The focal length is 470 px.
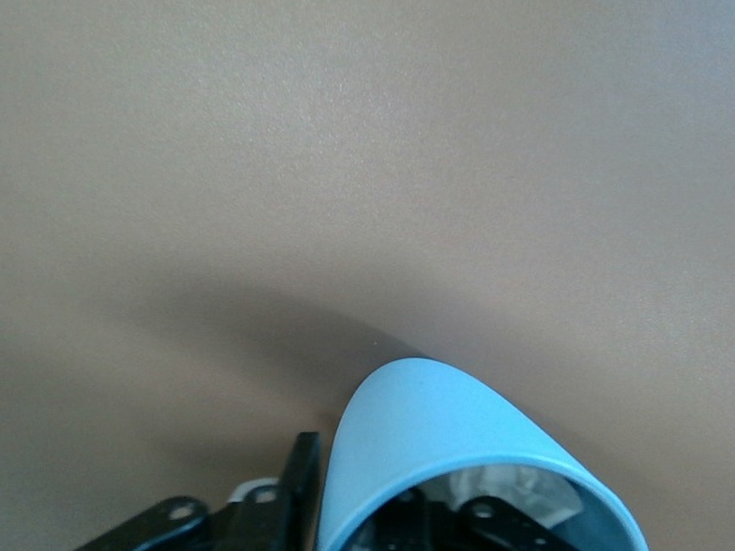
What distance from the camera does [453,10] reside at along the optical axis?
0.181 meters

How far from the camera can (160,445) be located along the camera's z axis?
197 millimetres

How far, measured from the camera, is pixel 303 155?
18.5 centimetres

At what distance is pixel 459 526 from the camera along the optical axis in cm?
10.8

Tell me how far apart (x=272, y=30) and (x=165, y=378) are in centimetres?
14.5

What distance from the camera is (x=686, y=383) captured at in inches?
8.31

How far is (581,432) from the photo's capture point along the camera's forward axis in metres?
0.210

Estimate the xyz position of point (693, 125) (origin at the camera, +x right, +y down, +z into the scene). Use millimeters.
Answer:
(138, -64, 194)

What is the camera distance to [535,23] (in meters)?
0.184

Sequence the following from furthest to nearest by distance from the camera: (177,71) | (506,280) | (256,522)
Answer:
(506,280), (177,71), (256,522)

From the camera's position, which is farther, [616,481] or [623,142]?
[616,481]

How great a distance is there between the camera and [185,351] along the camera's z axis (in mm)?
192

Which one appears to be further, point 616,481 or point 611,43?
point 616,481

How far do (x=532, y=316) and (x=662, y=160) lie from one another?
8.6cm

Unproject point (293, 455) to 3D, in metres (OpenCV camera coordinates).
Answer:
(-0.023, 0.056, 0.144)

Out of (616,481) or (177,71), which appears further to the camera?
(616,481)

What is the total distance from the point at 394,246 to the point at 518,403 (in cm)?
9.0

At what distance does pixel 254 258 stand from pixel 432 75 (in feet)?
0.334

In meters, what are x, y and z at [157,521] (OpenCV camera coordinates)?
(-0.048, 0.057, 0.106)

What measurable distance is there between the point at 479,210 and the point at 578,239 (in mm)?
46

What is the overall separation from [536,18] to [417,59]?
1.99 inches

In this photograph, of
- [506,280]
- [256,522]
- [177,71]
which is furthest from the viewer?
[506,280]

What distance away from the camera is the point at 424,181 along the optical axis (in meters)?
0.190
